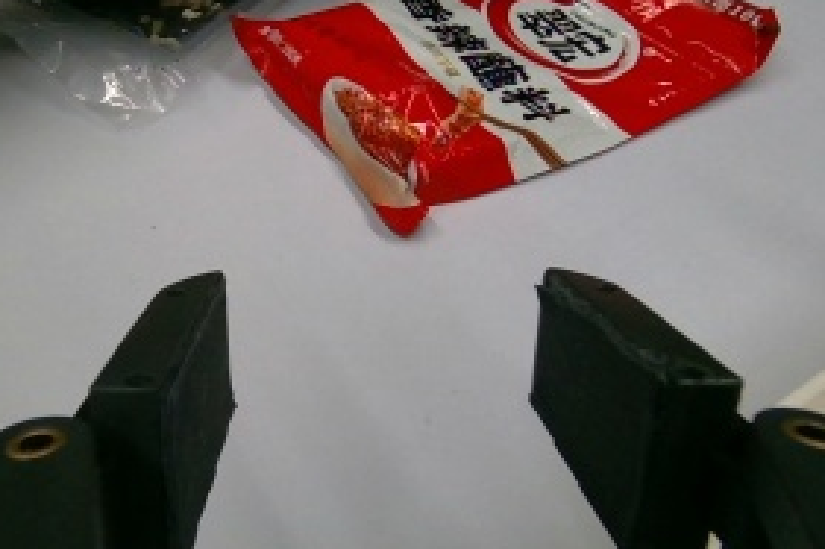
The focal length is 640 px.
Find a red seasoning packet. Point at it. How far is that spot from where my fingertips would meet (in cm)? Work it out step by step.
Where the fingertips would meet: at (381, 322), depth ≈ 11.2 cm
Red seasoning packet: at (480, 74), depth ≈ 28.8 cm
Forward = object depth − fingertip depth = 28.8 − 11.2 = 17.6 cm
Right of the fingertips ≈ 5.9 cm
Down from the fingertips ≈ -9.9 cm
Total distance = √(forward² + right² + down²) = √(17.6² + 5.9² + (-9.9)²) = 21.0 cm
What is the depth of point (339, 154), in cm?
26.9
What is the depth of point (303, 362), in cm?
21.4
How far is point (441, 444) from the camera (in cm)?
19.4
